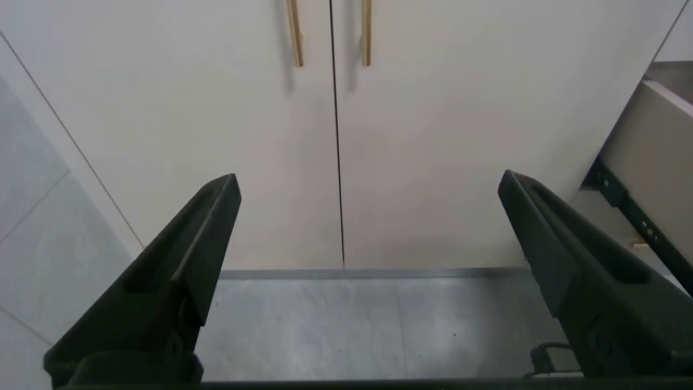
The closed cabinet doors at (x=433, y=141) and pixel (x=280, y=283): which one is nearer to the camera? the closed cabinet doors at (x=433, y=141)
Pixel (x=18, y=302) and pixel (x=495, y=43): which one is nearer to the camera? pixel (x=495, y=43)
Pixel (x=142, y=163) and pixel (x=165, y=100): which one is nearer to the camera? pixel (x=165, y=100)
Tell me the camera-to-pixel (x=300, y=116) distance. 0.471 meters
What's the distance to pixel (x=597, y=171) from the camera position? 0.540 meters
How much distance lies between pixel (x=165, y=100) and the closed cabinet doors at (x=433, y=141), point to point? 0.364 meters
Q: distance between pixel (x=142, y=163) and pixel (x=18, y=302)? 0.249 meters
